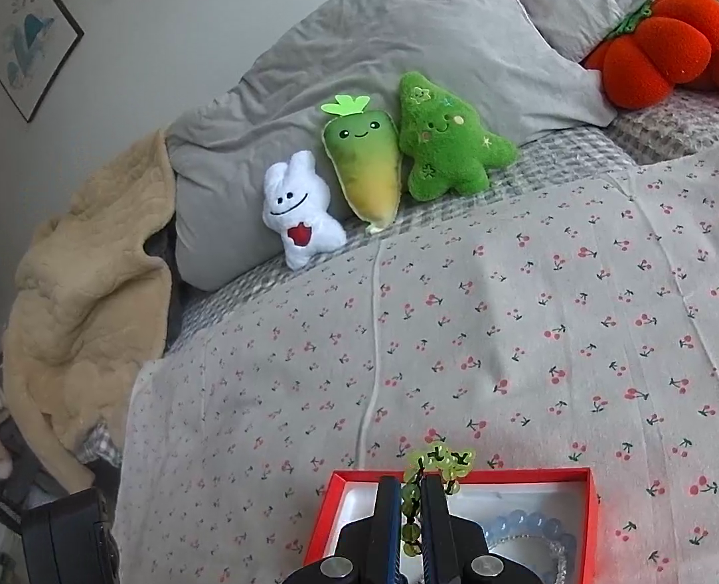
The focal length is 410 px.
pixel [558, 122] range from camera	0.600 metres
range pixel [558, 122] to pixel [625, 78]	0.150 metres
pixel [155, 450] range from camera	0.590 metres
pixel [228, 95] distance to camera	0.836 metres
